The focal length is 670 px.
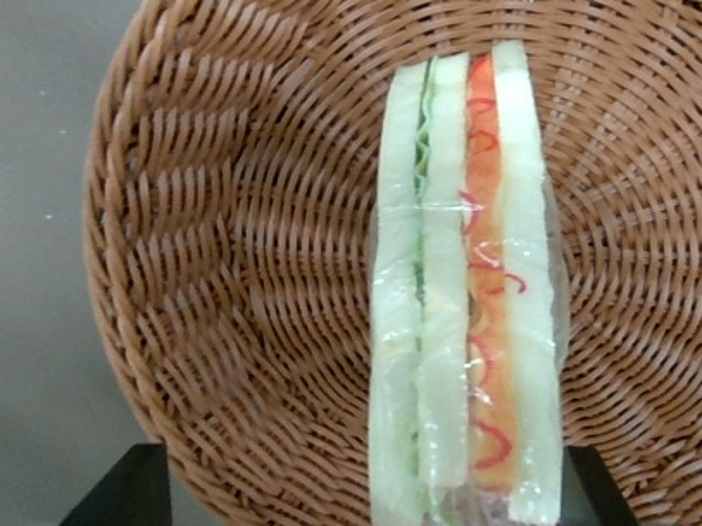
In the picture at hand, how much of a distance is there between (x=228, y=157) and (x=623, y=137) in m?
0.15

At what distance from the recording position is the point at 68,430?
1.116ft

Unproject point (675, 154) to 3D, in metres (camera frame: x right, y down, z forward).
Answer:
(0.117, -0.039, 0.229)

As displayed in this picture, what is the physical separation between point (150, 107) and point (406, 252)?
10.4 cm

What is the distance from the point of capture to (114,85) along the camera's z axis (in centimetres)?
22.3

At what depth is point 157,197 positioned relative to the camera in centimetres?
24.7

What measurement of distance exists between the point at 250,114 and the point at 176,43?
48mm

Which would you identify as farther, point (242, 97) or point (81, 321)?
point (81, 321)

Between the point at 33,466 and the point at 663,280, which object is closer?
the point at 663,280

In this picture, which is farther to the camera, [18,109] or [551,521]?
[18,109]

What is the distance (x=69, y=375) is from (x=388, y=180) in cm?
20.9

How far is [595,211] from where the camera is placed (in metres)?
0.24

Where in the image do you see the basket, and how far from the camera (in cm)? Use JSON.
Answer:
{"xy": [209, 130], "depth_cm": 25.0}

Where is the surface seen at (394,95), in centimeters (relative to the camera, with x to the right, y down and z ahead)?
(1.4, -5.5, 21.7)

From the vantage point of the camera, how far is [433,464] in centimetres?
15.9

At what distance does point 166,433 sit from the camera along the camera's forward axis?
25.8 centimetres

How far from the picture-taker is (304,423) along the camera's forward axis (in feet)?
0.96

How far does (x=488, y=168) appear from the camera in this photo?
18.5 centimetres
